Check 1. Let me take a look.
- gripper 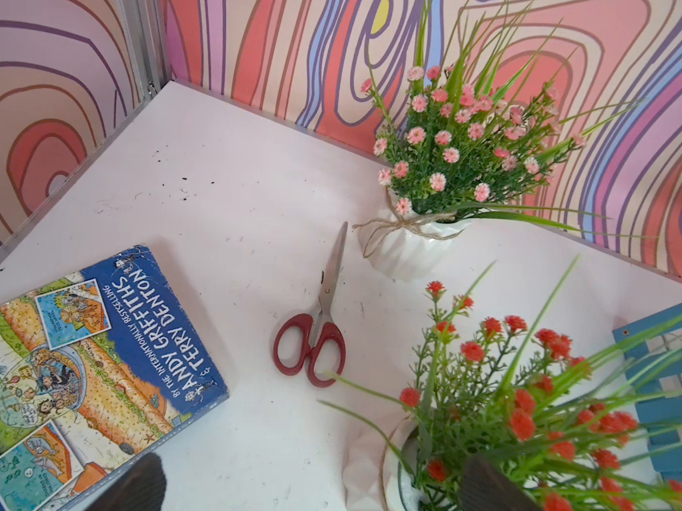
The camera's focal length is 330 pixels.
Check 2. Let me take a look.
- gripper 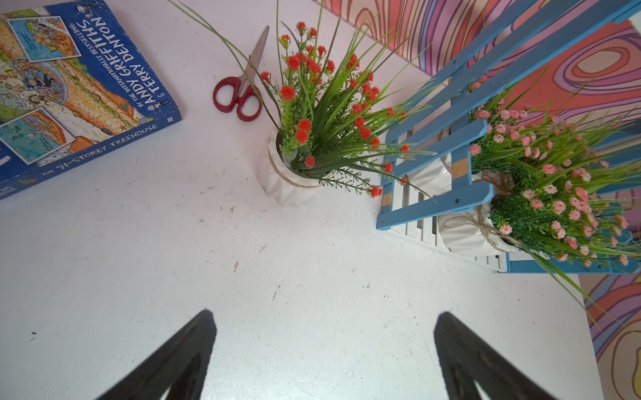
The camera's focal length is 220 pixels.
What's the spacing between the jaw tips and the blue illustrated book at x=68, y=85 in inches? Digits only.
12.5

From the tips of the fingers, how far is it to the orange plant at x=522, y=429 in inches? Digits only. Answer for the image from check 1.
3.1

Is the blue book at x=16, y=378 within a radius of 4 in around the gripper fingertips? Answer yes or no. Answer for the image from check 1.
no

